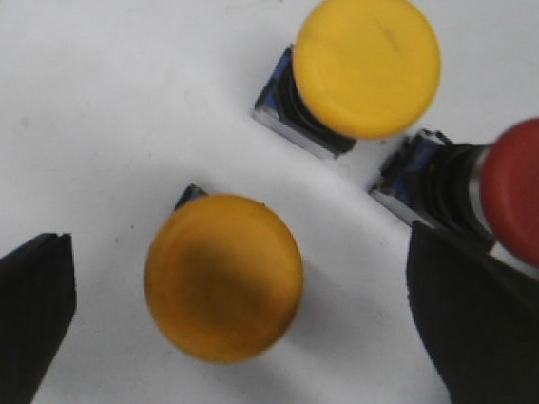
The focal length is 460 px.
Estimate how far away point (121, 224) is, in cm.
18.3
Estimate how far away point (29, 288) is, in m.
0.082
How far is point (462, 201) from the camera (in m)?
0.140
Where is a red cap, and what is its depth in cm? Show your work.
Position in the image: (512, 170)
Opposite edges: (511, 127), (511, 252)
Apparent size = 252 − 127 = 125 px
Physical size ≈ 3.2 cm
Depth = focal length × physical size ÷ apparent size = 460 × 3.2 ÷ 125 = 11.8 cm
